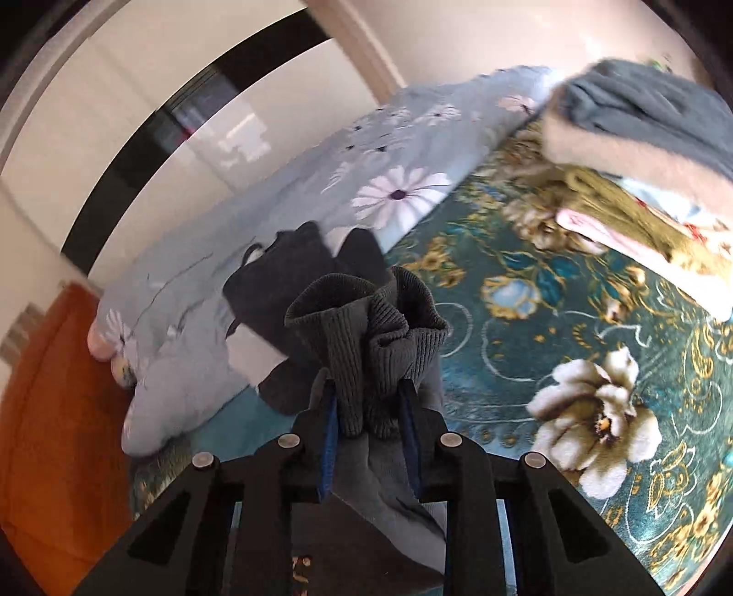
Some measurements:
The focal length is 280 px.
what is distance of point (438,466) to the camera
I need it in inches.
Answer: about 2.8 in
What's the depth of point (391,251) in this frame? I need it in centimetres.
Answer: about 51.8 cm
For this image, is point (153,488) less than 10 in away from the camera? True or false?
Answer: false
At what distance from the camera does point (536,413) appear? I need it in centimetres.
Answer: about 24.8 cm
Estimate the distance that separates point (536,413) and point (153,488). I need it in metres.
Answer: about 0.913 m
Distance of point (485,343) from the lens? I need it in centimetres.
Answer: about 32.8 cm
